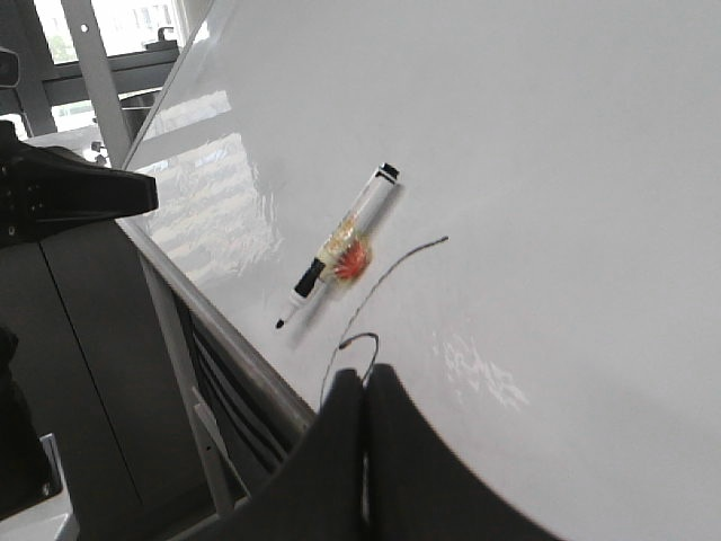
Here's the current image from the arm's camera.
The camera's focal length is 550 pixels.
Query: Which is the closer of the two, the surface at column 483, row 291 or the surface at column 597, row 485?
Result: The surface at column 597, row 485.
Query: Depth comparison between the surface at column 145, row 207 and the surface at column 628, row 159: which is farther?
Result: The surface at column 145, row 207.
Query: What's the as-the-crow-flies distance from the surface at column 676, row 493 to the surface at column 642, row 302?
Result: 3.1 inches.
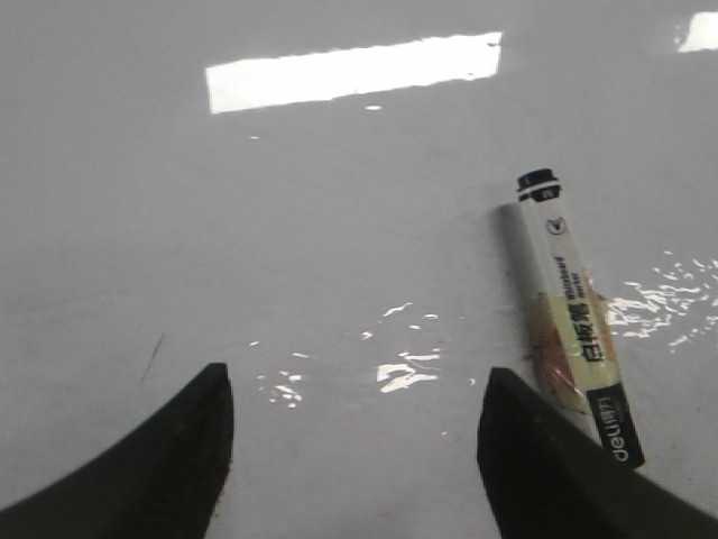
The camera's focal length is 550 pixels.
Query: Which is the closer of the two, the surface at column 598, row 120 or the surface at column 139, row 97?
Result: The surface at column 139, row 97.
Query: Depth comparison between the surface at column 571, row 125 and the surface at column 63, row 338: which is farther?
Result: The surface at column 571, row 125.
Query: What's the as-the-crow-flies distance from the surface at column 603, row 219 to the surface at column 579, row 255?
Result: 1.4 inches.
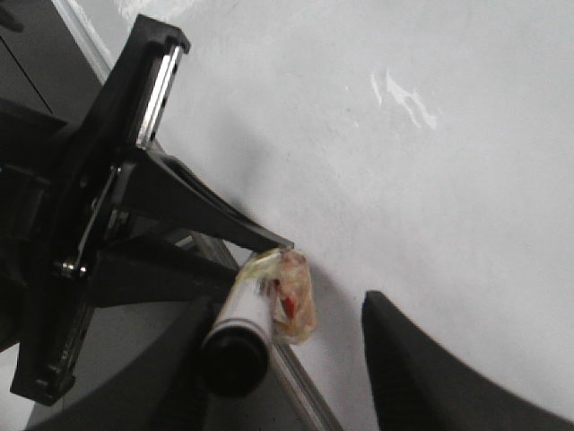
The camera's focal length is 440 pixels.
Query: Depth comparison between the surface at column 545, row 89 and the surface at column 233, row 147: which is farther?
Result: The surface at column 233, row 147.
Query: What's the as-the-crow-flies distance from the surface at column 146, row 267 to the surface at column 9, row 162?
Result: 2.4 inches.
